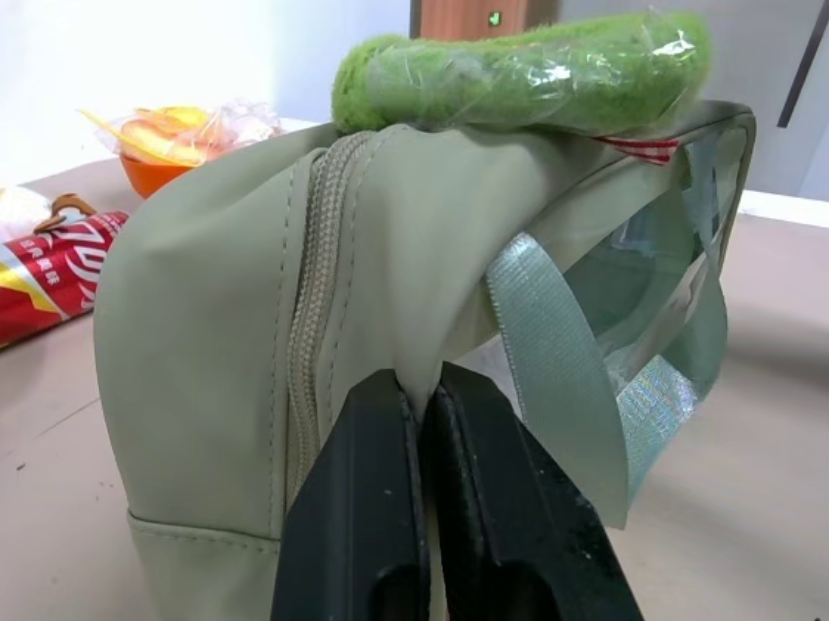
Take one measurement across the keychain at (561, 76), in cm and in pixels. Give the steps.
Physical span ≈ 7.6 cm
Edge pixels: (334, 84), (707, 72)
Apparent span = √((707 - 334)² + (84 - 72)²) = 373 px
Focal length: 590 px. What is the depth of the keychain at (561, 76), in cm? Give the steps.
Distance = focal length · physical span / apparent span = 590 · 7.6 / 373 = 12.0 cm
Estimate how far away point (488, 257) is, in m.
0.101
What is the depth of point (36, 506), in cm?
24.2
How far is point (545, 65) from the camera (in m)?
0.110
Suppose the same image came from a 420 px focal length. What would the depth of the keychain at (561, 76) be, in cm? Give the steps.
Distance = focal length · physical span / apparent span = 420 · 7.6 / 373 = 8.6 cm
